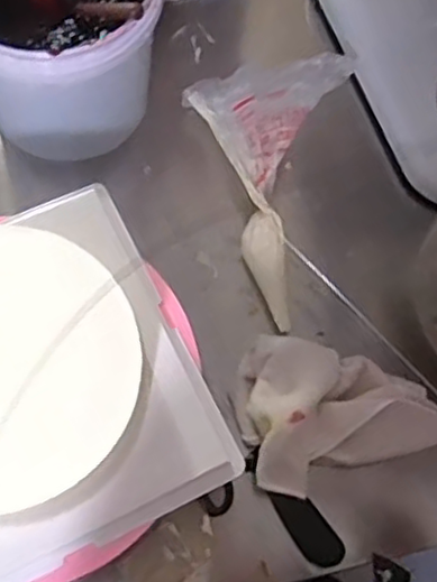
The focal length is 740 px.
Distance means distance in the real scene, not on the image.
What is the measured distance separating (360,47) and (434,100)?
0.101m

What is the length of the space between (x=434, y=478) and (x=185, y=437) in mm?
360

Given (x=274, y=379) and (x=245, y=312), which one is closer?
(x=274, y=379)

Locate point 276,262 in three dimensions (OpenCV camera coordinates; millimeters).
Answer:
(56, -27, 721)

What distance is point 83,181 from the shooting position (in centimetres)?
79.0

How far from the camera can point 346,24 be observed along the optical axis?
81.8 cm

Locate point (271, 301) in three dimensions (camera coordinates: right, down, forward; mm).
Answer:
(50, 10, 720)

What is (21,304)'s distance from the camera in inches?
19.49

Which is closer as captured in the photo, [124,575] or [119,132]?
[124,575]

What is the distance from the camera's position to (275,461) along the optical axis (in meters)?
0.647

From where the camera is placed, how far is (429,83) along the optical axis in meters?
0.784

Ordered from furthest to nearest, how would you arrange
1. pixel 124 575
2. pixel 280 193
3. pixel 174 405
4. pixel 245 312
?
pixel 280 193, pixel 245 312, pixel 124 575, pixel 174 405

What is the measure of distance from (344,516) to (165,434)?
36.1 centimetres

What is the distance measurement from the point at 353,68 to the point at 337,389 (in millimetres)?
366

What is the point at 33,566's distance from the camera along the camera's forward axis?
0.515m

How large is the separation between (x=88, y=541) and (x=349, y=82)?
1.850 feet

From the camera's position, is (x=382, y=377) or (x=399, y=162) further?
(x=399, y=162)

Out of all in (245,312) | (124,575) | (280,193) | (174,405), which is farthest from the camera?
(280,193)

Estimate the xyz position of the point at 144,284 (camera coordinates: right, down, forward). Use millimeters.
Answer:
(-59, -5, 584)

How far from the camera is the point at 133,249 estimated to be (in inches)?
23.57

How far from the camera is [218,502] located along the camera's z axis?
25.96 inches

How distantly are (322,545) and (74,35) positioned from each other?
0.517 metres

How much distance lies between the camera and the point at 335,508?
2.725 feet
